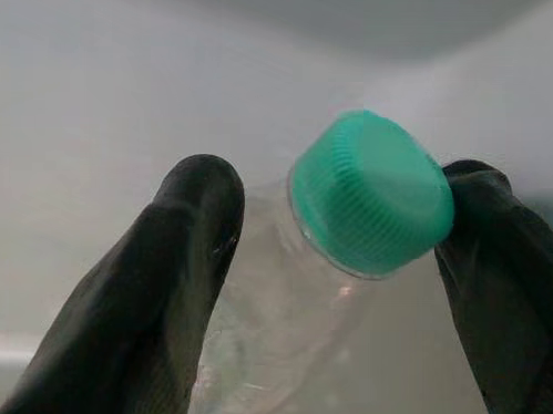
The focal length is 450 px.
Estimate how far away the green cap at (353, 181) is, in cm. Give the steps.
True size ≈ 3.0 cm
Edge pixels: (314, 142), (425, 253)
Size in pixels = √((425 − 314)² + (253 − 142)²) = 157 px
Distance = focal length × true size ÷ size in pixels = 450 × 3.0 ÷ 157 = 8.6 cm
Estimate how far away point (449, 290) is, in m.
0.091
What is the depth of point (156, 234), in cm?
6.8
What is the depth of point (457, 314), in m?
0.089
